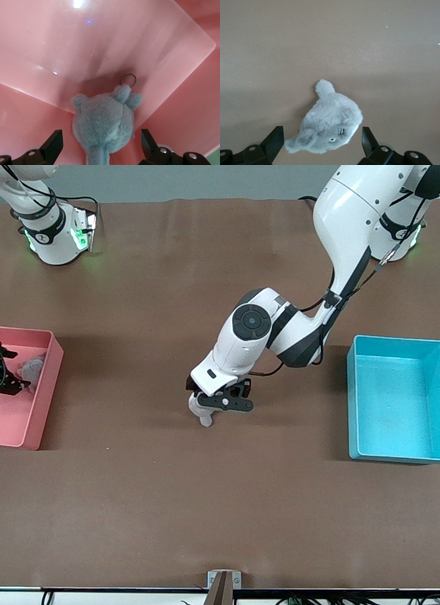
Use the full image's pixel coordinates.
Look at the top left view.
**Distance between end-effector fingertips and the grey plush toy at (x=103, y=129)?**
Approximately 0.003 meters

